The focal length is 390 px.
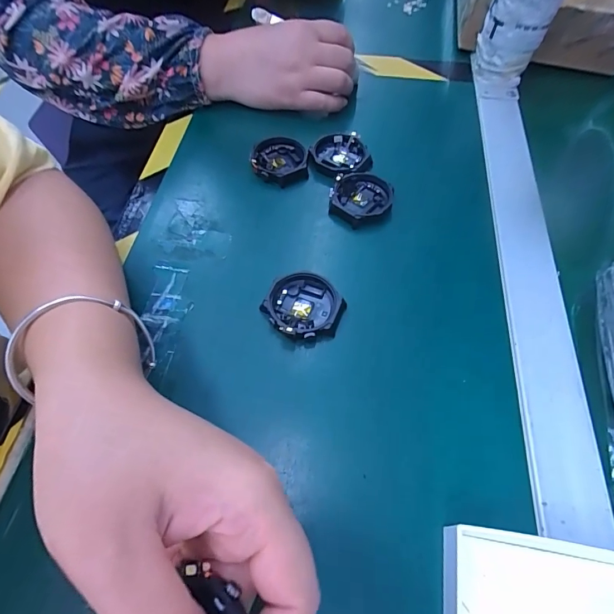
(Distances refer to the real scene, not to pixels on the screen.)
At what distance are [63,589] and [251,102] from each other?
15.69 inches

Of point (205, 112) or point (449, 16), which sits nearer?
point (205, 112)

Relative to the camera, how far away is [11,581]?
0.197 metres

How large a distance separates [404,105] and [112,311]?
39.6 cm

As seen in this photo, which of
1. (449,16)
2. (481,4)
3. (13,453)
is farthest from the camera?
(449,16)

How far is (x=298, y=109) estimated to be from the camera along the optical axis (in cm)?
38.5

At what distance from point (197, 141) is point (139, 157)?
0.606 ft

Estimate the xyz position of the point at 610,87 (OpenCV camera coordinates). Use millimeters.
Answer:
(347, -251, 449)

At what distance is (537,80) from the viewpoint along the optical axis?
0.450 meters

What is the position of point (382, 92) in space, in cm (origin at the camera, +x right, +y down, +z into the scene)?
(8.3, -23.7, 43.5)

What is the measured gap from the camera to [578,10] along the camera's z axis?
399 millimetres

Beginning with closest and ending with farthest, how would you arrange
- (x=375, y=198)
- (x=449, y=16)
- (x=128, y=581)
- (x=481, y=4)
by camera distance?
1. (x=128, y=581)
2. (x=375, y=198)
3. (x=481, y=4)
4. (x=449, y=16)

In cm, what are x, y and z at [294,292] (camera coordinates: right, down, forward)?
(-0.9, -1.0, 28.3)

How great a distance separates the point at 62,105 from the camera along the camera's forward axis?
42.4cm

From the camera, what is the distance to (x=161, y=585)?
0.382 ft

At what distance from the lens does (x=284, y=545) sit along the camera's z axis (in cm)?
13.2

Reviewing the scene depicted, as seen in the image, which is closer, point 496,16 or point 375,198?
point 375,198

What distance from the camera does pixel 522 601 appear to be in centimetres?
19.1

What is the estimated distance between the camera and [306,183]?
0.344 m

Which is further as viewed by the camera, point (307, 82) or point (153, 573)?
point (307, 82)

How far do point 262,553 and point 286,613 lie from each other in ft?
0.063

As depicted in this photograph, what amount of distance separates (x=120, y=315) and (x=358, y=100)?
1.193 feet

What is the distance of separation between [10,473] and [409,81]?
18.96 inches
